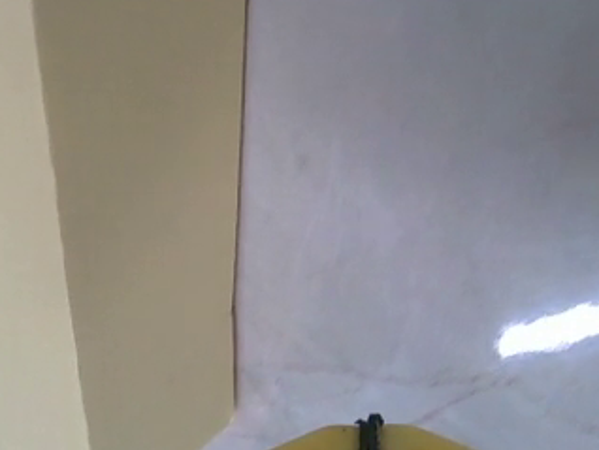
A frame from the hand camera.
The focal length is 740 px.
Prompt: Can you tell me whether the surface at (x=72, y=351) or the surface at (x=511, y=10) is closer to the camera?
Response: the surface at (x=511, y=10)

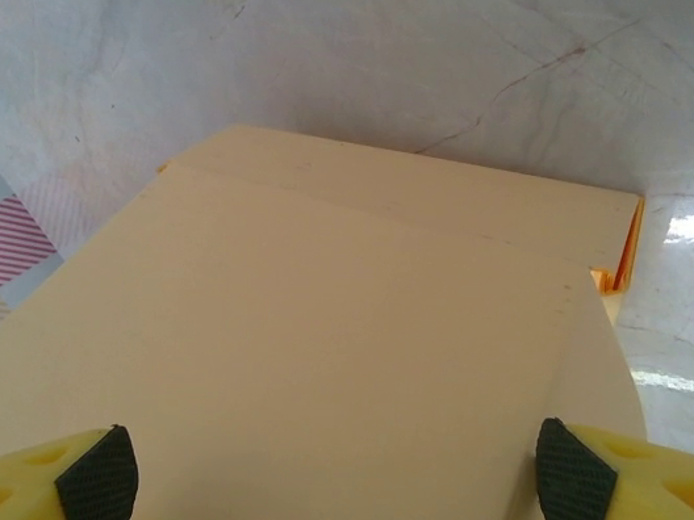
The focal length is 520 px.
Prompt: Can you tell me whether the surface at (x=5, y=112) or the surface at (x=375, y=192) is closer to the camera?
Response: the surface at (x=375, y=192)

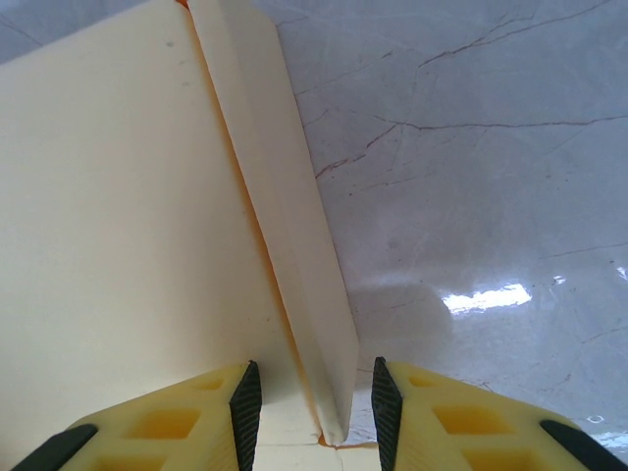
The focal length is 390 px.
Prompt: Can you tell me whether the surface at (x=288, y=233) or the surface at (x=520, y=306) is closer to the camera?
Response: the surface at (x=288, y=233)

